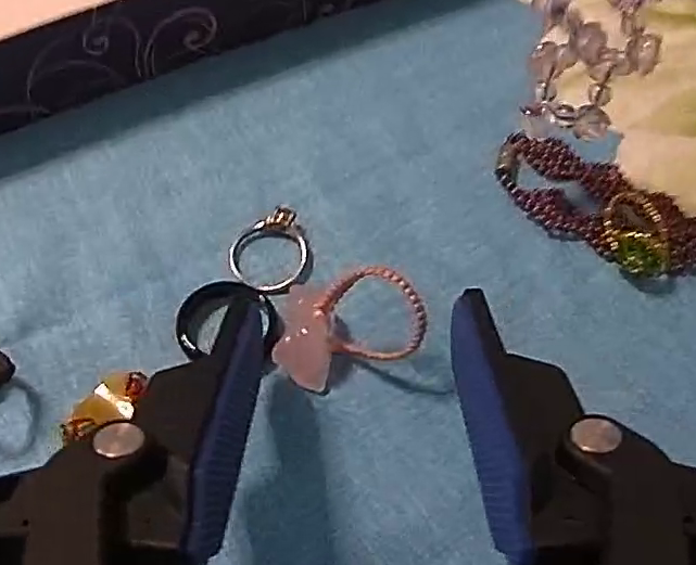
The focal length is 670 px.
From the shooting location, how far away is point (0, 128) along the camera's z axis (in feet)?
0.561

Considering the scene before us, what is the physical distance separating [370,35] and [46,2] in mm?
119

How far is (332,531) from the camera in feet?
0.405

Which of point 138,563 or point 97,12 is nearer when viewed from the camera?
point 138,563

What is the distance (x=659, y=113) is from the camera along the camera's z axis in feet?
0.636

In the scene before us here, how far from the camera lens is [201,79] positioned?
19.2 cm

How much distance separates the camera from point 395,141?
0.597 feet

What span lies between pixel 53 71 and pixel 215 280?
0.078 metres

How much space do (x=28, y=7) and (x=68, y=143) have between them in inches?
3.04

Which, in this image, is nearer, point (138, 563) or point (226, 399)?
point (138, 563)

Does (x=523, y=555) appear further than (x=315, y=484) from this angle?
No

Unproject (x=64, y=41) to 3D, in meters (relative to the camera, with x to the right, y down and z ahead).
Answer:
(-0.078, -0.062, 0.162)

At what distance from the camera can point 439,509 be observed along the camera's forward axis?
12.7cm

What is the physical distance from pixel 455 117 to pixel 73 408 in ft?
0.424

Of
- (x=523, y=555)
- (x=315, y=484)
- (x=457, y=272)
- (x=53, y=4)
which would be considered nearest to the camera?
(x=523, y=555)

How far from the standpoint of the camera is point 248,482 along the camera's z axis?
0.421 feet

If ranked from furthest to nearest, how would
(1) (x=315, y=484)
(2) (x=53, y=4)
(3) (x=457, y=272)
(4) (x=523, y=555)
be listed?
(2) (x=53, y=4)
(3) (x=457, y=272)
(1) (x=315, y=484)
(4) (x=523, y=555)

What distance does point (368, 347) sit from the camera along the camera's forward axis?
0.147m

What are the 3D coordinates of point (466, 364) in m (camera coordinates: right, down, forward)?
(0.020, 0.014, 0.111)

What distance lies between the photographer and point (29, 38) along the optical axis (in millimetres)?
154

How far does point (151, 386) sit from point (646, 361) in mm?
110

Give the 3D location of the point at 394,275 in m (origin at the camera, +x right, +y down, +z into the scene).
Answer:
(0.011, -0.001, 0.157)
